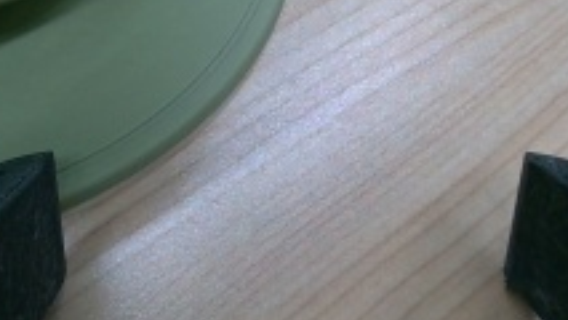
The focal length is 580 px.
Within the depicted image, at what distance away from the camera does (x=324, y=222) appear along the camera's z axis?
10.7cm

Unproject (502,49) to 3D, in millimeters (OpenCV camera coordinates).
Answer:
(46, -24, 129)

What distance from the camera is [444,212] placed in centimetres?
11.0

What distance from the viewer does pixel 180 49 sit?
117 mm

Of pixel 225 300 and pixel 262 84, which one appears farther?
pixel 262 84

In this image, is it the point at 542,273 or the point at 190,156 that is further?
the point at 190,156

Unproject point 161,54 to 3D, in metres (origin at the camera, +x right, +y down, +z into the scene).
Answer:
(-0.025, -0.021, 0.116)

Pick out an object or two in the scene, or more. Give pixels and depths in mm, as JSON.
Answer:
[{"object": "green plate", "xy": [196, 46], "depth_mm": 117}]

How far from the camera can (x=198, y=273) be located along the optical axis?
100mm

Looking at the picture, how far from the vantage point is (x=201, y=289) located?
0.325ft

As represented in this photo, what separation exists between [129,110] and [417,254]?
0.060 metres

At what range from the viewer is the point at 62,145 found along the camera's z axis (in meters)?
0.105

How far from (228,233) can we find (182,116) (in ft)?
0.080

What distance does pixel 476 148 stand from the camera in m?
0.117

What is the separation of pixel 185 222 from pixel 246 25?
0.044 m

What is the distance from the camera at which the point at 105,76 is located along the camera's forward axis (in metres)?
0.112

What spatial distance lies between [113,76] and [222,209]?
0.035m

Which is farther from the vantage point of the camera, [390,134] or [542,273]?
[390,134]
